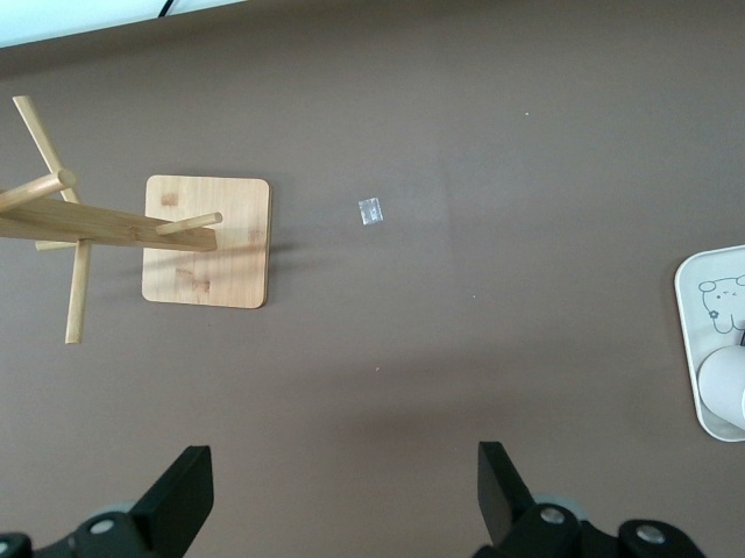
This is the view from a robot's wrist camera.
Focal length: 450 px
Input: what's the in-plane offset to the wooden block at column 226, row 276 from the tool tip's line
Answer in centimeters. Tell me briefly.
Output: Approximately 17.8 cm to the left and 3.7 cm up.
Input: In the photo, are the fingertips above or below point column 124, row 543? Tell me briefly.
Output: In the photo, the fingertips are above point column 124, row 543.
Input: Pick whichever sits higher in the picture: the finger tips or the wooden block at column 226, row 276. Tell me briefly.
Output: The wooden block at column 226, row 276 is higher in the picture.
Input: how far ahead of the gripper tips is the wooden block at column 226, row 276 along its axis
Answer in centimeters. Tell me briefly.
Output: It's 40.4 cm.
